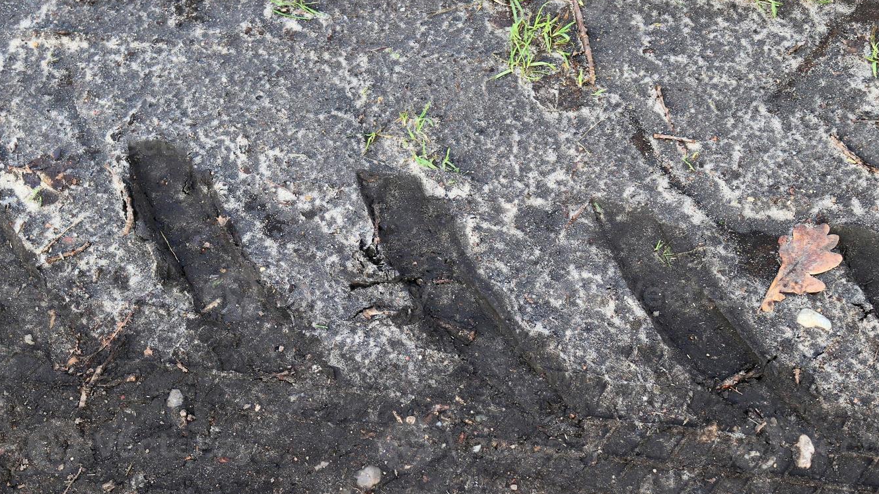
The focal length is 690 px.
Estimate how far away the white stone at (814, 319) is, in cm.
215.6
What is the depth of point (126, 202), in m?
2.31
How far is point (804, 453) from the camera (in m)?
2.09
